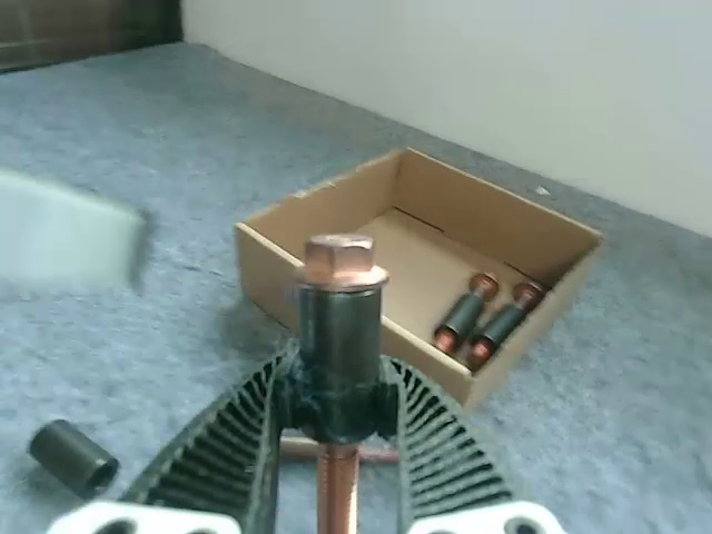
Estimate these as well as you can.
Operator: Which of the dark metal sleeve at pixel (78,462) and the copper bolt at pixel (337,517) is at the greater distance from the camera? Reply in plain English.
Robot: The dark metal sleeve, by depth.
Operator: Work out how long the dark metal sleeve at pixel (78,462) is. Reply in plain English.
Robot: close to 3.7 centimeters
Operator: How far is the copper bolt at pixel (337,517) to the dark metal sleeve at pixel (78,462)? Reply in plain English.
Robot: ~14.1 centimeters
